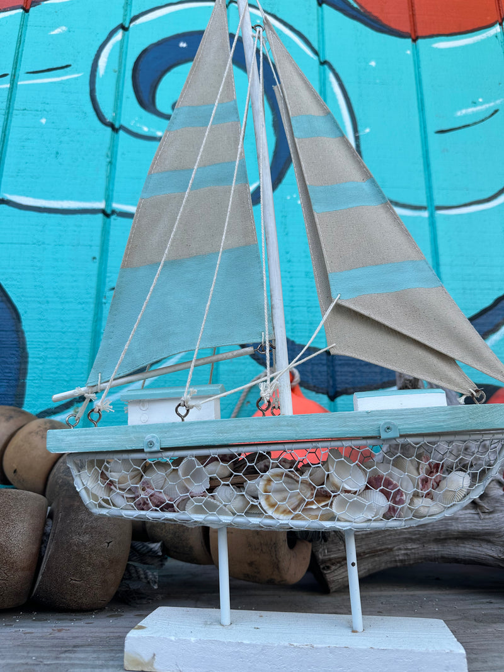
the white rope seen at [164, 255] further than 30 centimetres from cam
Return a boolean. True
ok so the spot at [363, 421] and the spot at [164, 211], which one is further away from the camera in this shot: The spot at [164, 211] is the more distant one.
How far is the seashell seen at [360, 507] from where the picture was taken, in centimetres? 50.2 centimetres.
